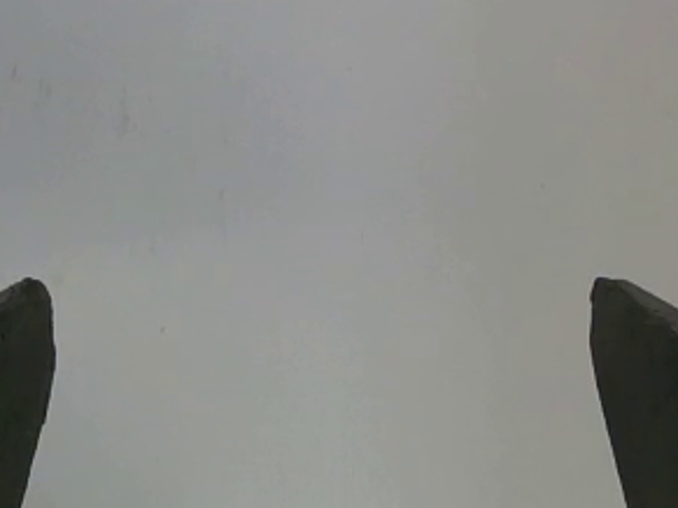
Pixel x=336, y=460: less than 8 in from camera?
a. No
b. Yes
a. No
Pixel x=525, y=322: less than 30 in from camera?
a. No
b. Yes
b. Yes
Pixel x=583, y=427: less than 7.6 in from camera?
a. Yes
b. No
b. No
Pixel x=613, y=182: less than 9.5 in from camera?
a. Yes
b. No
b. No
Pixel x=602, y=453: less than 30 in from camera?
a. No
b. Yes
b. Yes
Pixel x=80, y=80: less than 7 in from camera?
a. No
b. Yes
a. No
